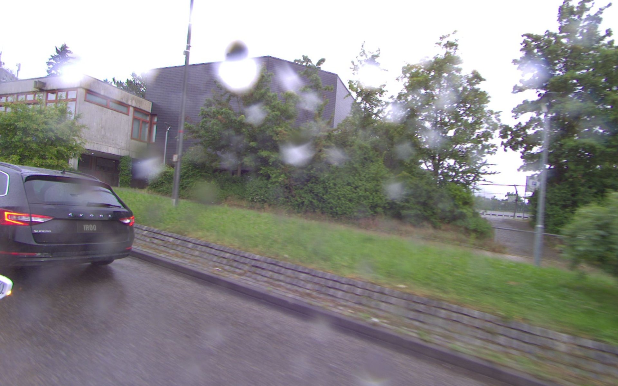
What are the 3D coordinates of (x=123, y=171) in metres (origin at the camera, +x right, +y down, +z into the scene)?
(-14.87, -2.33, 25.24)

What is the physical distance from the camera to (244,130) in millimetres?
15600

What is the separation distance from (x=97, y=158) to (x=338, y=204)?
78.2 ft

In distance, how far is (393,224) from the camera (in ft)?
44.9

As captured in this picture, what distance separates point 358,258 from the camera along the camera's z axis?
557cm

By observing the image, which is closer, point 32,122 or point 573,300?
point 573,300

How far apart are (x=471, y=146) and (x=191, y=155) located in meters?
15.0

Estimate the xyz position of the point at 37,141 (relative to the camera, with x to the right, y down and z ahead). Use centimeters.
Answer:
(-1070, -228, 1243)

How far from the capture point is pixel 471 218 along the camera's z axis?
14.0m

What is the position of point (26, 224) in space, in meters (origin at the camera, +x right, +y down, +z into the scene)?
(-3.26, 0.25, 3.66)

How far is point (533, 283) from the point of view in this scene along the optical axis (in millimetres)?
4954

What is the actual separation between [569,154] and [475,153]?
456 cm

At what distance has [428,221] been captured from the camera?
13.7 meters

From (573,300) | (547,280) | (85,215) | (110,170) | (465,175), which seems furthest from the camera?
(110,170)

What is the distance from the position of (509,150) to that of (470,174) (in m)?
2.48

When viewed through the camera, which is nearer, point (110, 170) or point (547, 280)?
point (547, 280)

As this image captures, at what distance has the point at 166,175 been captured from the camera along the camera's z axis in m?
17.9

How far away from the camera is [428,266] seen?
17.7 feet

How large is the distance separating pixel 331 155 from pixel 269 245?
31.7 feet

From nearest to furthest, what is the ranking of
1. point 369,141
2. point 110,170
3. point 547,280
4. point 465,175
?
1. point 547,280
2. point 465,175
3. point 369,141
4. point 110,170

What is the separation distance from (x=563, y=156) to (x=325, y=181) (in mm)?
9848

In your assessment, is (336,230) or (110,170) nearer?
(336,230)

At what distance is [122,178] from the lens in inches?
992
